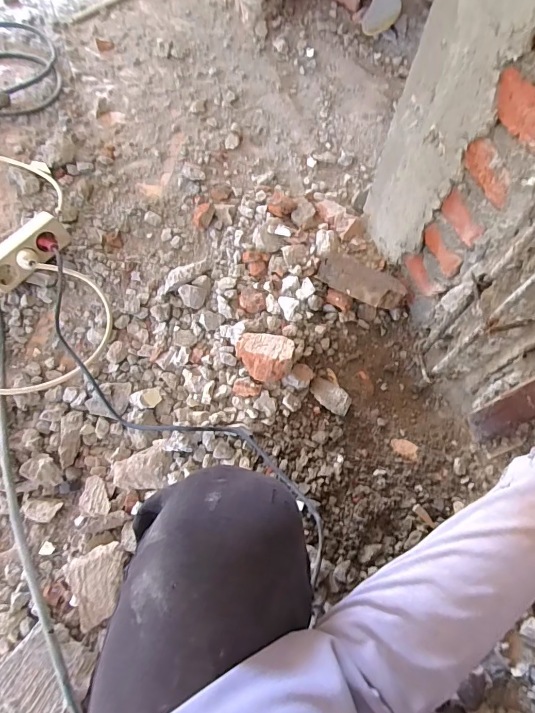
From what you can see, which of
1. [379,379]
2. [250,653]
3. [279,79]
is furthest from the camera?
[279,79]

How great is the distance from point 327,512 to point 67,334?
0.532m

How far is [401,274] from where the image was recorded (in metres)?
0.757

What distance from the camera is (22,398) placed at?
25.90 inches

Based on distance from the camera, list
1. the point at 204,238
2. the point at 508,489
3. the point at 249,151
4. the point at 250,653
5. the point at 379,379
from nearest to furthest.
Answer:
1. the point at 250,653
2. the point at 508,489
3. the point at 379,379
4. the point at 204,238
5. the point at 249,151

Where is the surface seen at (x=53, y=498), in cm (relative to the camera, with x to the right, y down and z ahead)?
(-32.7, 21.7, 62.6)

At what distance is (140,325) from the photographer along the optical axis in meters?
0.734

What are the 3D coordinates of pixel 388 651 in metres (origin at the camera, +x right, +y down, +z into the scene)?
(0.081, 0.197, 0.272)

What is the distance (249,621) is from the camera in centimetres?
25.8

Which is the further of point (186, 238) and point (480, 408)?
point (186, 238)

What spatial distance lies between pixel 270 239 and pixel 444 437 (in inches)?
18.85

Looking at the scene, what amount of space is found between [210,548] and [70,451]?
45.6 cm

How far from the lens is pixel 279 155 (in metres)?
0.933

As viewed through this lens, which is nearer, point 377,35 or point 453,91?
point 453,91

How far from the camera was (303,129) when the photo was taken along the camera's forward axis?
97.9 centimetres

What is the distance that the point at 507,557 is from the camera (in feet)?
0.906

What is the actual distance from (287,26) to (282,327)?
93.6 centimetres

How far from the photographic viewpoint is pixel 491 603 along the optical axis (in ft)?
0.901

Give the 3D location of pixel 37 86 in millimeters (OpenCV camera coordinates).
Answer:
(-543, -639, 968)

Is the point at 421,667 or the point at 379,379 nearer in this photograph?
the point at 421,667

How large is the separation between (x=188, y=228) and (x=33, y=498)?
1.824 ft

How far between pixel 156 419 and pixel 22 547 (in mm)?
244

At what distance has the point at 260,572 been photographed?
261 millimetres
